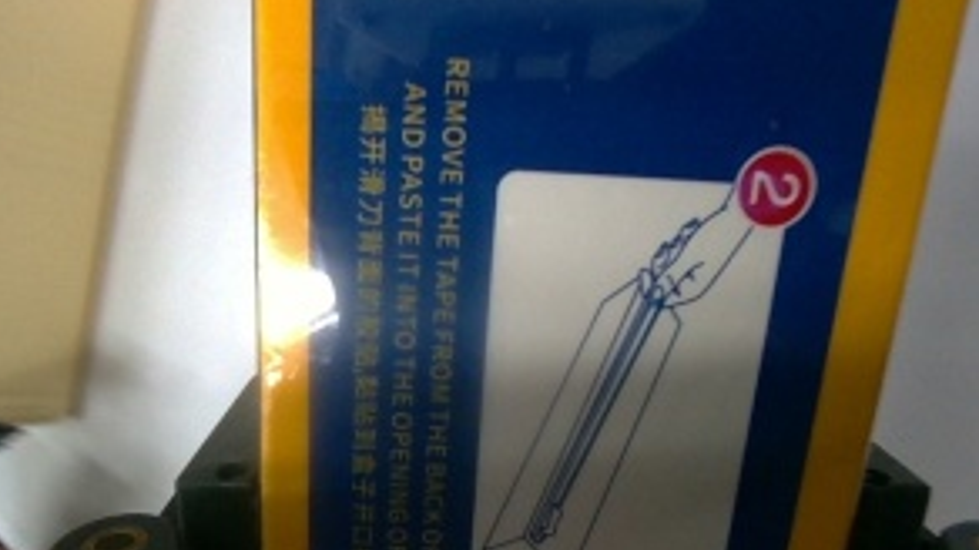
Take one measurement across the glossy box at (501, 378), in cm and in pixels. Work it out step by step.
Real size ≈ 5.7 cm
Edge pixels: (266, 378), (880, 378)
Size in the image = 880 - 266 = 614 px
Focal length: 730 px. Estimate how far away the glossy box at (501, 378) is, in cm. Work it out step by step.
Distance = focal length · real size / size in the image = 730 · 5.7 / 614 = 6.8 cm
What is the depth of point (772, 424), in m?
0.068
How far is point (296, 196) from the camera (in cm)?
6.4
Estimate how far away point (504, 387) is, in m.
0.068
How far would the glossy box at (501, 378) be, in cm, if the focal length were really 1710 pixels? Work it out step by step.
Distance = focal length · real size / size in the image = 1710 · 5.7 / 614 = 15.9 cm
